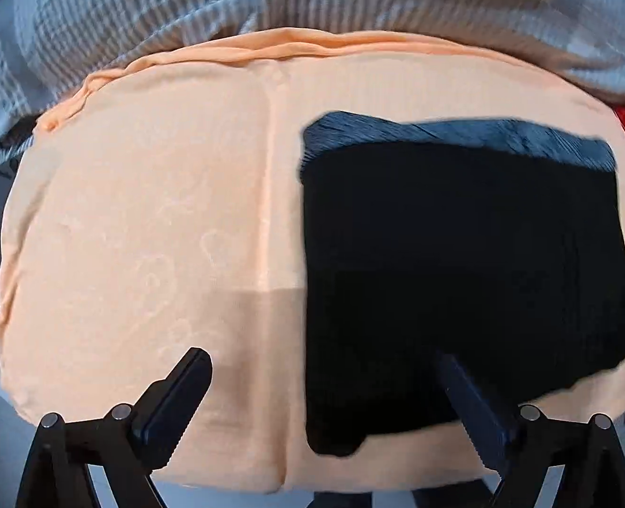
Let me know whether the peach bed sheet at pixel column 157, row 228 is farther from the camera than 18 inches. Nope.
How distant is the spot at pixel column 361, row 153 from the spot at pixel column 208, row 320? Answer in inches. 7.1 inches.
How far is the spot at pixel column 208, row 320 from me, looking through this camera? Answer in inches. 9.3 inches.
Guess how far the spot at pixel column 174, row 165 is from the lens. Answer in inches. 10.4 inches.
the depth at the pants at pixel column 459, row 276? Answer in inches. 5.8 inches.
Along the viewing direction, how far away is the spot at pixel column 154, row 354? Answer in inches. 8.8 inches.
